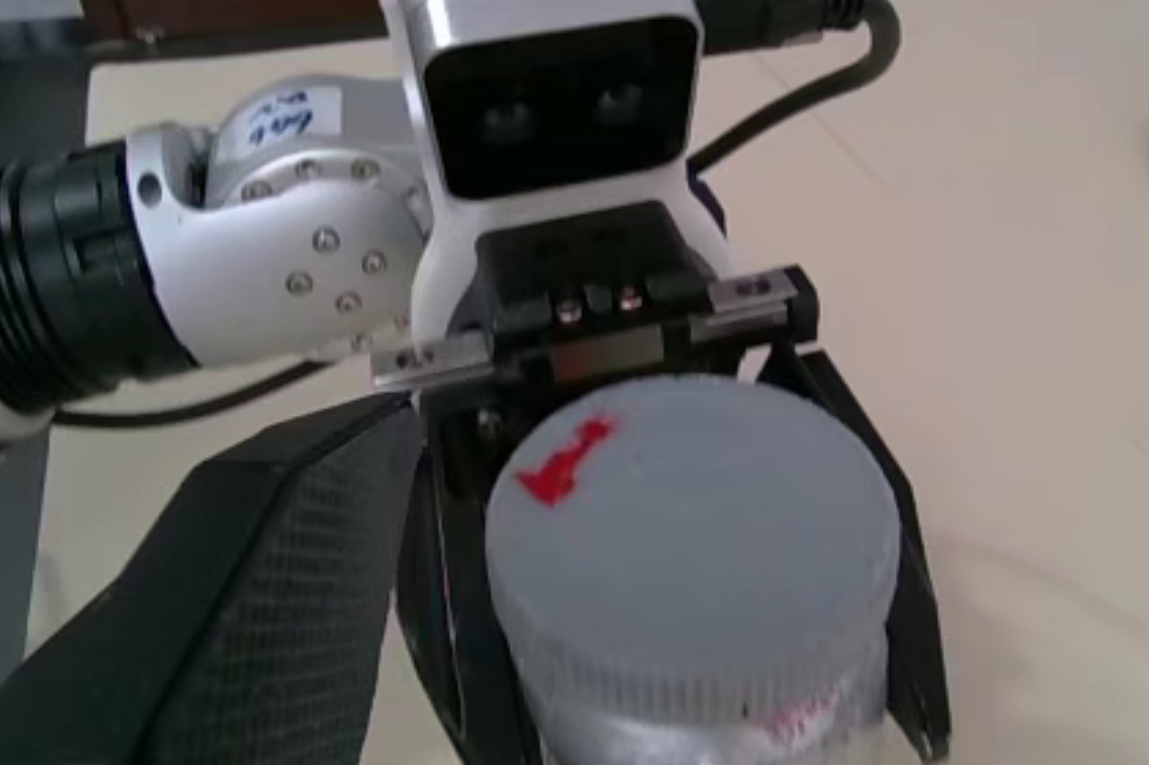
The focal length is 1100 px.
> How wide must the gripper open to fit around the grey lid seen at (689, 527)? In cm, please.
4.6cm
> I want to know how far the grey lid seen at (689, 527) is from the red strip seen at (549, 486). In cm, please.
1.8cm
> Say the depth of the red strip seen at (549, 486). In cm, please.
12.8cm
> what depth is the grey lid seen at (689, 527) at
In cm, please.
12.4cm
